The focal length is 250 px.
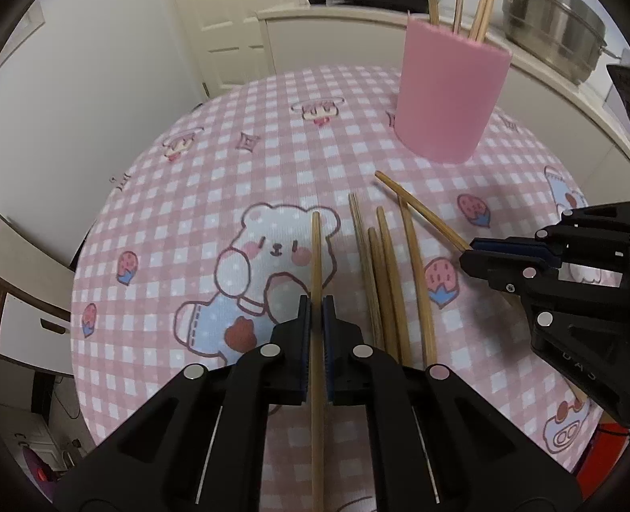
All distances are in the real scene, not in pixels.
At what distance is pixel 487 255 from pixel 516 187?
11.9 cm

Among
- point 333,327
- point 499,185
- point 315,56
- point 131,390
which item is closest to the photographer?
point 333,327

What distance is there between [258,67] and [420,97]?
121.4 cm

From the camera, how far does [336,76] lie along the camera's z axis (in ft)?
0.805

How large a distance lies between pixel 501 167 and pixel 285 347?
22.9 centimetres

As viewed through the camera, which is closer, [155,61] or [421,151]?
[421,151]

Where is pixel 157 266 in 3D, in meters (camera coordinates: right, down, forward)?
(-0.116, 0.009, 0.156)

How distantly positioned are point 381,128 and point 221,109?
0.597ft

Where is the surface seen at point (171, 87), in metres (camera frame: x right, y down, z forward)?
(-0.877, -1.003, 1.050)

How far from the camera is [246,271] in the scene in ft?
0.489

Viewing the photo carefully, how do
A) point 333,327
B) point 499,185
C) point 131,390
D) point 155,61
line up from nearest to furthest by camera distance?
point 333,327, point 131,390, point 499,185, point 155,61

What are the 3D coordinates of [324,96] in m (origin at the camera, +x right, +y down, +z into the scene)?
(0.010, -0.170, 0.225)

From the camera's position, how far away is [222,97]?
0.252 meters

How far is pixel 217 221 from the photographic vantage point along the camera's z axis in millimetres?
167

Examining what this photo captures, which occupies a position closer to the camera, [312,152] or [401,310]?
[401,310]

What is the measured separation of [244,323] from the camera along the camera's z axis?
0.136 meters

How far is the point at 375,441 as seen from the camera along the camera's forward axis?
0.160ft

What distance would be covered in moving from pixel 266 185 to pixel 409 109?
126mm

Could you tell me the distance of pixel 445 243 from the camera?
0.145m

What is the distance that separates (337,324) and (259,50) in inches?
50.09

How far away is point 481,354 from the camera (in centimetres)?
11.3

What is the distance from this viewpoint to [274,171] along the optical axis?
0.182m

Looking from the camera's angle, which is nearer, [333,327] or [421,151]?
[333,327]
